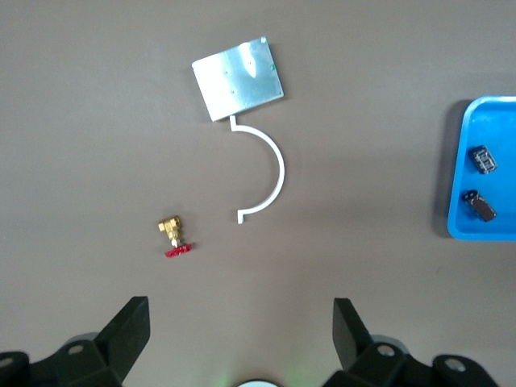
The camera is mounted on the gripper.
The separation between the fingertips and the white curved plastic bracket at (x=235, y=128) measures 42.9 centimeters.
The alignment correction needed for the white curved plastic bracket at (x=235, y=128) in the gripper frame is 3.4 centimeters to the left and 14.8 centimeters up.
